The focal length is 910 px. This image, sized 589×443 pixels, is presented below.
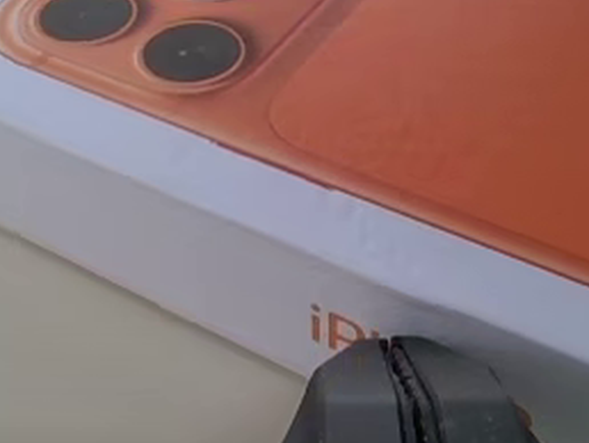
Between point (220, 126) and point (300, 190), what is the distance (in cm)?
1.6

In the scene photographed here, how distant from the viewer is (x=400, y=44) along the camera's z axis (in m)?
0.129

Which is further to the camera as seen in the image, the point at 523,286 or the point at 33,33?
the point at 33,33

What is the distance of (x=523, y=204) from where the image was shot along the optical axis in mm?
104

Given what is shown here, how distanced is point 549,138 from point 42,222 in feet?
0.236

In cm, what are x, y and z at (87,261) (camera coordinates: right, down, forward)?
(-3.0, 0.6, 13.2)

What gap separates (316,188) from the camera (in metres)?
0.108

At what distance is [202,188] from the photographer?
108 mm

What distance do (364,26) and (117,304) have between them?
55 millimetres

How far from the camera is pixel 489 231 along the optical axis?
0.101 meters

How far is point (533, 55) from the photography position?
125 mm

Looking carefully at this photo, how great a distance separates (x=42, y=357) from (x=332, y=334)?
0.150 feet

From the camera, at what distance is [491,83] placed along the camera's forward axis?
12.1cm

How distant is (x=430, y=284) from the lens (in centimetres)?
9.6

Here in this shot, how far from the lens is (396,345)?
0.317 feet

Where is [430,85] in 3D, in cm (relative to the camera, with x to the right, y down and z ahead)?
(1.8, -1.8, 12.1)

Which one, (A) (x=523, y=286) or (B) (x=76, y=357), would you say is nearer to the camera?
(A) (x=523, y=286)

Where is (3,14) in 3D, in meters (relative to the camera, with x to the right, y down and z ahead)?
(-0.043, -0.030, 0.135)

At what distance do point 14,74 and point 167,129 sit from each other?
0.024 meters

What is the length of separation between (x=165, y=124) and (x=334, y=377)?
0.152 ft
